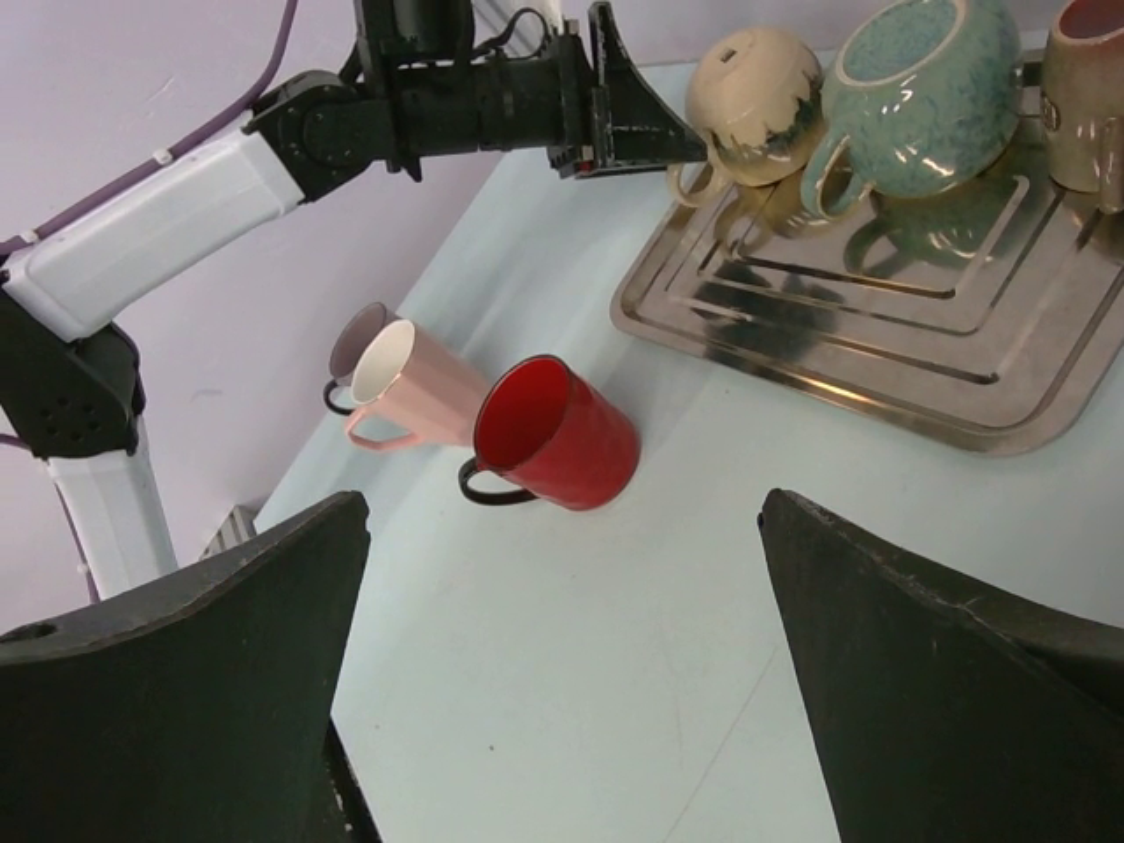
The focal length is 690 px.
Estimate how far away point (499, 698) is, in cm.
47.3
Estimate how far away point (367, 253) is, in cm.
89.5
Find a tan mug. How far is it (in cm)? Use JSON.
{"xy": [756, 86], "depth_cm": 46.9}
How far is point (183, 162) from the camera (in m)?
0.415
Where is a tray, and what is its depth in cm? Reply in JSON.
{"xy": [954, 317], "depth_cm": 38.2}
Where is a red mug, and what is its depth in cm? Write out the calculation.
Position in the image: (545, 411)
Opposite edges: (479, 418), (634, 468)
Apparent span = √((634 − 479)² + (468 − 418)²) = 163 px
Real span ≈ 11.6 cm
Depth = focal length × real span ÷ apparent span = 690 × 11.6 ÷ 163 = 49.1 cm
